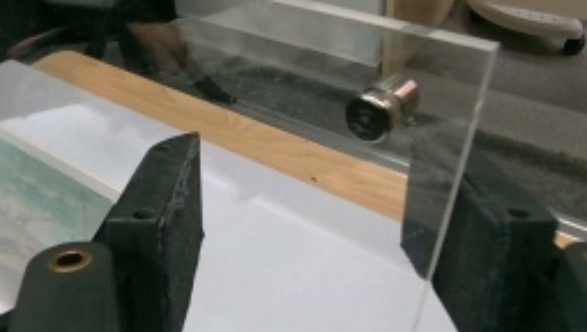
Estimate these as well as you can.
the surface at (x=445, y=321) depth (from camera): 29.8 centimetres
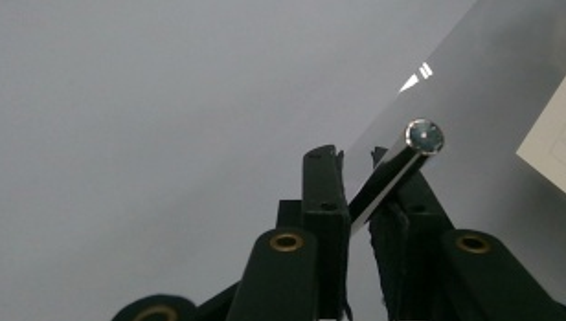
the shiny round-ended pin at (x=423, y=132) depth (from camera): 7.6 centimetres
